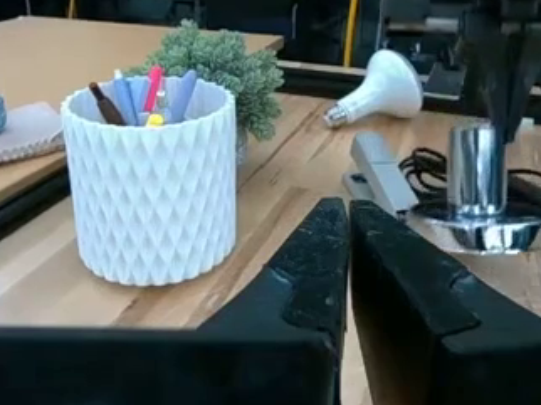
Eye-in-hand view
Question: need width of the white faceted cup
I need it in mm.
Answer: Around 110mm, I'd say.

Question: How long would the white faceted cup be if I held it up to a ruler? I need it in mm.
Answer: It comes to about 156mm.

